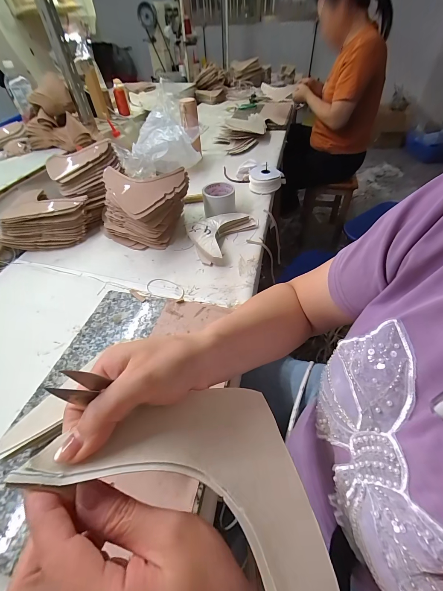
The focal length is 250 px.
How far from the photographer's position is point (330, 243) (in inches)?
67.35

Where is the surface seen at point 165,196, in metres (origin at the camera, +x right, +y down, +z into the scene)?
(-0.130, -0.230, 0.591)

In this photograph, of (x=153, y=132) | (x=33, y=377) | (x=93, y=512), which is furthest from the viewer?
(x=153, y=132)

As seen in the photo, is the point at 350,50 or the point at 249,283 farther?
the point at 350,50

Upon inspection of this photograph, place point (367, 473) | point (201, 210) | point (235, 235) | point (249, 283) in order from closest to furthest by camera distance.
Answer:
point (367, 473) < point (249, 283) < point (235, 235) < point (201, 210)

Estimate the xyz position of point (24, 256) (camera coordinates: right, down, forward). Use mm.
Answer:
(-501, -98, 645)

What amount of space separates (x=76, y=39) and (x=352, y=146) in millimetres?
1402

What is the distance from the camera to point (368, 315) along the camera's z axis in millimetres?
247

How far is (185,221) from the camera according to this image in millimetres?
725

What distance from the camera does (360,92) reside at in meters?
1.109

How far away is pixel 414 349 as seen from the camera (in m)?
0.192

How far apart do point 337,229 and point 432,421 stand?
6.429ft

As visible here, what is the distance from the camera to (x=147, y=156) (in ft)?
2.694

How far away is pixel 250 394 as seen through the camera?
236 mm

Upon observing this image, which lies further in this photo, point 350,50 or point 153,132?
point 350,50

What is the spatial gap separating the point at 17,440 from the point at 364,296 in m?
0.430

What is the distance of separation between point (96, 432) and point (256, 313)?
7.55 inches

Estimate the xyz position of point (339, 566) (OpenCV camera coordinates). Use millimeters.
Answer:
(131, 300, 282)

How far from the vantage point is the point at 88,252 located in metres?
0.643

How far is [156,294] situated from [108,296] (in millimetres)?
94

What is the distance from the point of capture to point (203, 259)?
1.974ft

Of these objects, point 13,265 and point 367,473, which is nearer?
point 367,473

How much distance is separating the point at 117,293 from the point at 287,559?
1.516ft
